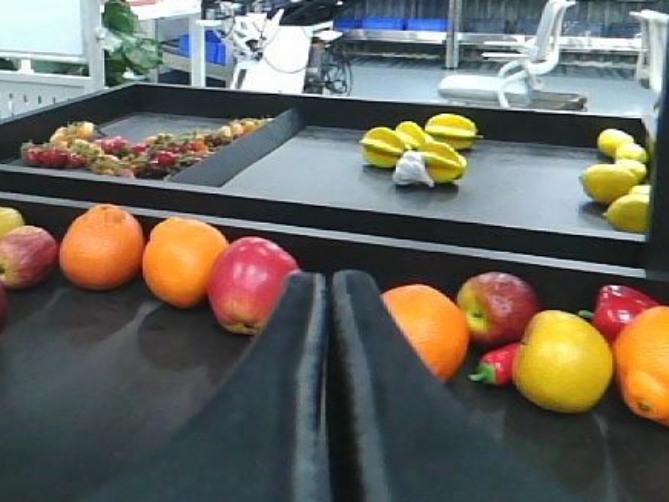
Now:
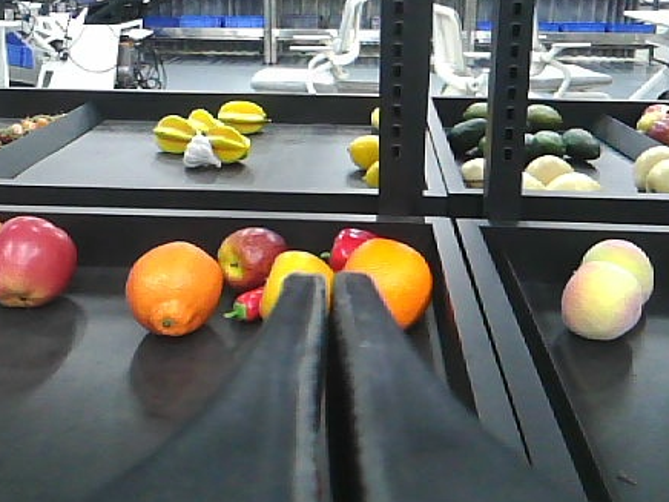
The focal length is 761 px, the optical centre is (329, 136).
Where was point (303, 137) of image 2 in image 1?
[518, 157]
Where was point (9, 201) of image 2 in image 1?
[228, 213]
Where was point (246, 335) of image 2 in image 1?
[494, 402]
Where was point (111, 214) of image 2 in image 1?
[336, 239]
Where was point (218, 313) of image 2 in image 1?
[463, 374]
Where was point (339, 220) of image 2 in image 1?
[598, 271]
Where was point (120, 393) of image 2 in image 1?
hidden
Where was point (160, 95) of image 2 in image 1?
[363, 103]
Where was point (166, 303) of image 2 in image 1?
hidden
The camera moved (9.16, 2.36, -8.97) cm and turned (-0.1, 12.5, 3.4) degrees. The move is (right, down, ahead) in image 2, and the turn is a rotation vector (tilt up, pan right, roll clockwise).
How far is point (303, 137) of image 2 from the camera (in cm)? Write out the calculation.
Match in image 1: (518, 157)
Lens distortion: small
Without the rotation = (518, 157) rotated by (0.1, -12.5, -3.4) degrees = (349, 149)
Disparity in x = 349 - 303 = 46 px
Pixels from centre = 349 - 329 = 20 px
Depth = (focal length × move right - pixels from centre × move ahead) / disparity = (761 × 9.16 - 20 × (-8.97)) / 46 = (6970.76 - (-179.4)) / 46 = 7150.16 / 46 = 155.4 cm
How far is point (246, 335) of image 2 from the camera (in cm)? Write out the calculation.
Match in image 1: (494, 402)
Lens distortion: small
Without the rotation = (494, 402) rotated by (0.1, -12.5, -3.4) degrees = (340, 389)
Disparity in x = 340 - 246 = 94 px
Pixels from centre = 340 - 329 = 11 px
Depth = (focal length × move right - pixels from centre × move ahead) / disparity = (761 × 9.16 - 11 × (-8.97)) / 94 = (6970.76 - (-98.67)) / 94 = 7069.43 / 94 = 75.2 cm
